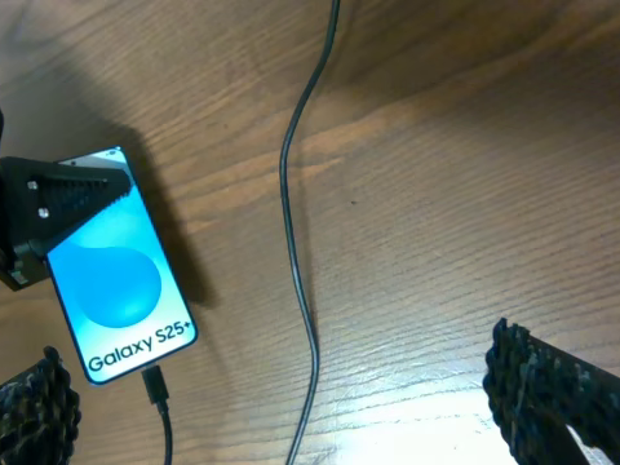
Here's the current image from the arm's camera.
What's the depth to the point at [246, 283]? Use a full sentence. In this image, the depth of the point at [246, 283] is roughly 305 mm.
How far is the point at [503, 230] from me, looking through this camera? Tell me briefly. The scene depth at the point at [503, 230] is 261 mm.
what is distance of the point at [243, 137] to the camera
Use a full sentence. The distance from the camera to the point at [243, 137] is 306 mm.
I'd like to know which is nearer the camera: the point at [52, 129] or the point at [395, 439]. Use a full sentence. Depth-wise, of the point at [52, 129] and the point at [395, 439], the nearer is the point at [395, 439].
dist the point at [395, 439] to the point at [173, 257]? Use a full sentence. The distance separating the point at [395, 439] and the point at [173, 257] is roughly 203 mm.
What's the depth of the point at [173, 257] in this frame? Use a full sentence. The estimated depth of the point at [173, 257] from the camera is 322 mm.
